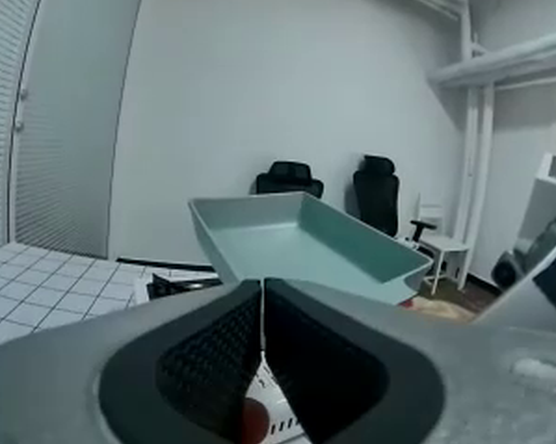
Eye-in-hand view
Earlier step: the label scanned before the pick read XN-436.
Input: For this photo, is point (281, 17) or the pan at (302, 238) closer to the camera?
Output: pan at (302, 238)
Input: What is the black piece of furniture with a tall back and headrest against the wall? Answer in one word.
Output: Chair
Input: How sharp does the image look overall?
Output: Slightly soft and grainy
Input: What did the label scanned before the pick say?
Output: The label read XN-436.
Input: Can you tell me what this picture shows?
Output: A gripper with dark fingertips is in front of a pale green rectangular tray, in a white-walled room with black office chairs and a tiled floor.
